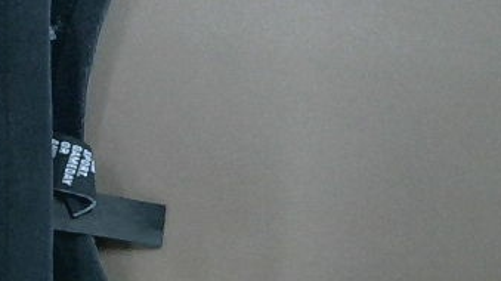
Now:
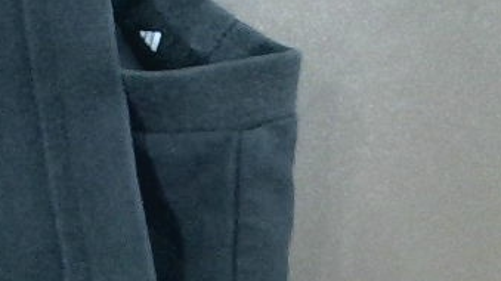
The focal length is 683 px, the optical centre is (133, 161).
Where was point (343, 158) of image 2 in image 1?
out of view
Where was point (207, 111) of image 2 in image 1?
out of view
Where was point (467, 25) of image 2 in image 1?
out of view
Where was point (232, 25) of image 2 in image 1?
out of view
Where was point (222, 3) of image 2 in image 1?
out of view
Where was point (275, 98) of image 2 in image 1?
out of view
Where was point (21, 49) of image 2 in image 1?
out of view
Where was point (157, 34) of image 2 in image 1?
out of view
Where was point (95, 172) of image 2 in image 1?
out of view
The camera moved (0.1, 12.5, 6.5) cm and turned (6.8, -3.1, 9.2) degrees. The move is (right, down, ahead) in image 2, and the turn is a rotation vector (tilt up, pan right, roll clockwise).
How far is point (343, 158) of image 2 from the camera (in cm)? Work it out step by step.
In image 1: out of view, so can't triangulate
Estimated depth ≈ 17.0 cm
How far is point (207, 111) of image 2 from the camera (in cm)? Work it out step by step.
In image 1: out of view, so can't triangulate
Estimated depth ≈ 15.8 cm
